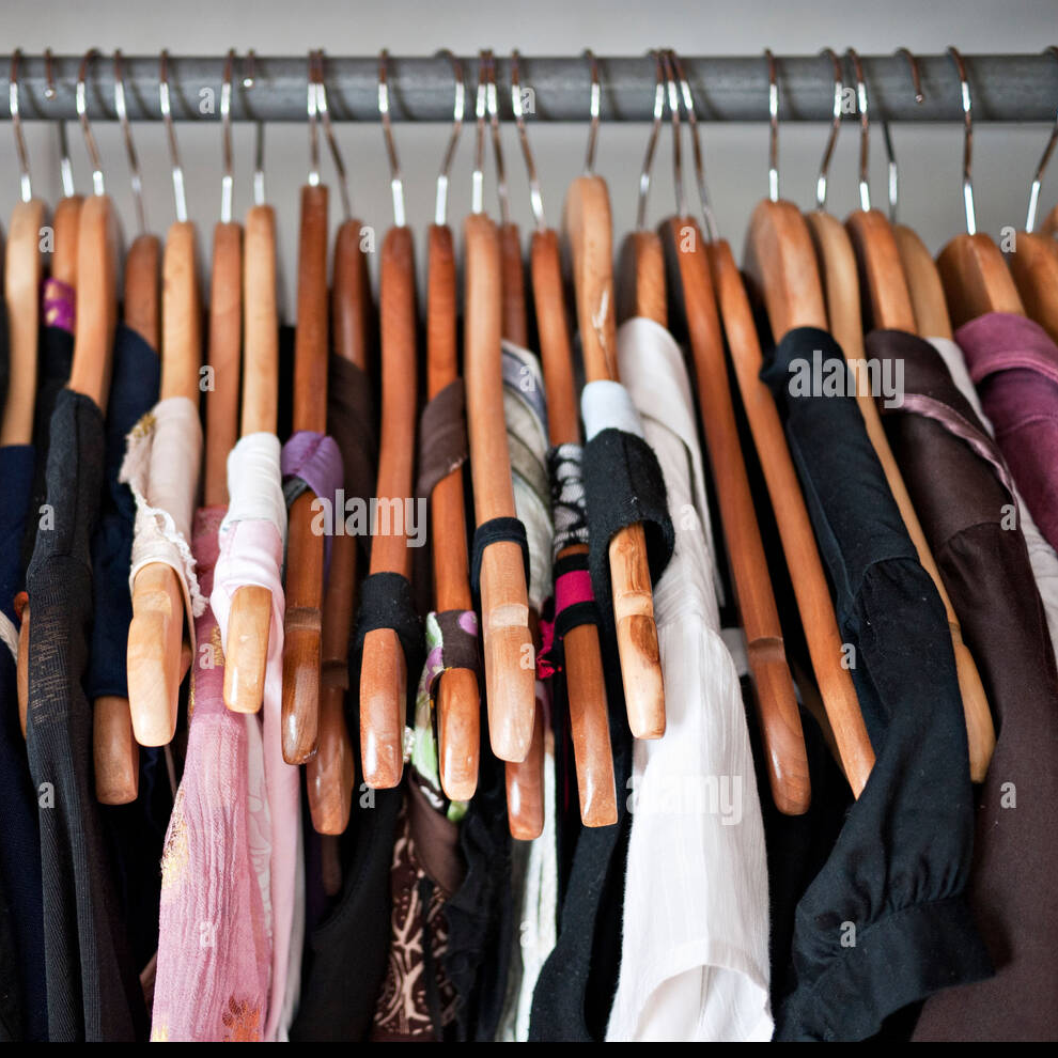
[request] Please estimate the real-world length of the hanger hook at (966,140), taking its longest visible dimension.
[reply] 3 inches
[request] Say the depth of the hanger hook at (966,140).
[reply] 21 inches
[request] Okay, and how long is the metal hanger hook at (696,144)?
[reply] 3 inches
